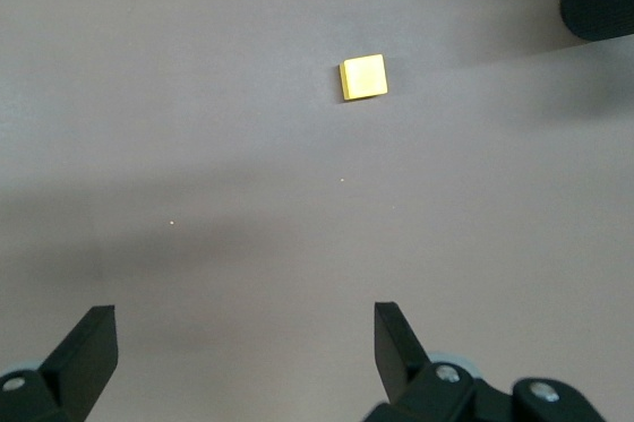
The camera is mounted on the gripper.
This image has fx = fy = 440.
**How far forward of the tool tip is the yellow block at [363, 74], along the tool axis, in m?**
about 0.402 m

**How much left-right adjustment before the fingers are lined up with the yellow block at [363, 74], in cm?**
12.7 cm right

